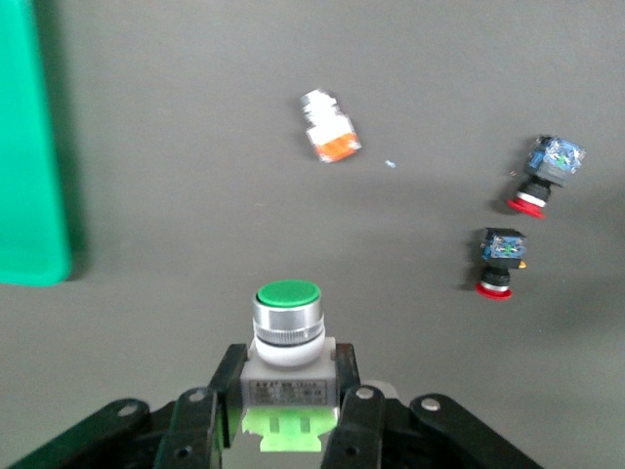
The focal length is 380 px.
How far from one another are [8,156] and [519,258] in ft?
1.81

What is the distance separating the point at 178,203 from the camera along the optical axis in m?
0.41

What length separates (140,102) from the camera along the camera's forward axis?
0.37 meters

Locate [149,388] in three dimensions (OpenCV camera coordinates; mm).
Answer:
(-230, 208, 521)

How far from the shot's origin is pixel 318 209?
41.5 centimetres

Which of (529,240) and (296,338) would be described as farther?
(529,240)

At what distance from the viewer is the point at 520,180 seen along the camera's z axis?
1.303ft

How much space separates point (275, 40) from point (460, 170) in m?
0.22

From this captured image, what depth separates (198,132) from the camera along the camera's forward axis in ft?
1.26

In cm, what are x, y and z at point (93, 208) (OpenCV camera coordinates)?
(-24.7, -3.3, 41.8)

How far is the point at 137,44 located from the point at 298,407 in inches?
14.29

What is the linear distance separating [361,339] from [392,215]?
169 mm

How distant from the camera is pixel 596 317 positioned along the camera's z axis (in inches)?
18.18

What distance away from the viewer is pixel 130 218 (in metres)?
0.42

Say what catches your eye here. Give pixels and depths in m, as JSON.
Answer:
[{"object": "green-capped button", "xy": [288, 337], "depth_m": 0.131}]

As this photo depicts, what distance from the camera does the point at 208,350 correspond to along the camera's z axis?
493 mm

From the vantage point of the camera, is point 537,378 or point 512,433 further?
point 512,433

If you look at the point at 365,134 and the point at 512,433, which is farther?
the point at 512,433
